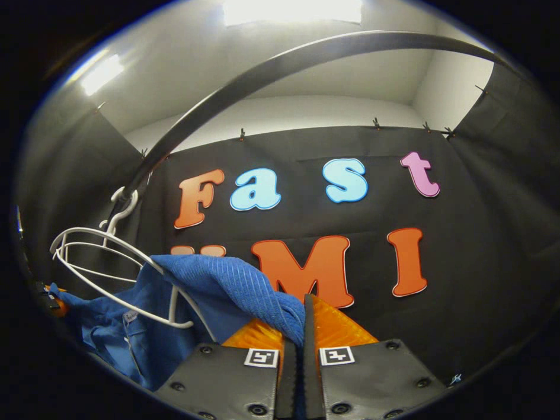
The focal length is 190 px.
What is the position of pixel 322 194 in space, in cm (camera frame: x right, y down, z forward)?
(18.6, -8.0, 81.5)

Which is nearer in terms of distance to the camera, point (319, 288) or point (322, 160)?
point (319, 288)

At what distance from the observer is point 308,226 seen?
76.5 cm

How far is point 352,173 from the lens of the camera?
830 millimetres

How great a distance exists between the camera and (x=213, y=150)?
3.583 ft

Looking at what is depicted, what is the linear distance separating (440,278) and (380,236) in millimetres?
372

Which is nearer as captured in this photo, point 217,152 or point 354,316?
point 354,316

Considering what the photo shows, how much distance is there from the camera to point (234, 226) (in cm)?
83.3

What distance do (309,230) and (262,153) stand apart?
0.541 metres

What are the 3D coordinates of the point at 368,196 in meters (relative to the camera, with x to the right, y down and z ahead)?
(0.383, -0.069, 0.766)

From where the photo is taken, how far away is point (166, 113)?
1.727 m

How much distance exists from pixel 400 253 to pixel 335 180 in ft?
1.524

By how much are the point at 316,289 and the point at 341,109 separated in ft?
5.642

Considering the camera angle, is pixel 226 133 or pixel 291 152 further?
pixel 226 133

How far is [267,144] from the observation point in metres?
1.024

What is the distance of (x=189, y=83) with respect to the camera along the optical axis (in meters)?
1.405

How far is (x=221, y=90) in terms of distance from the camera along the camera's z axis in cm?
10.7
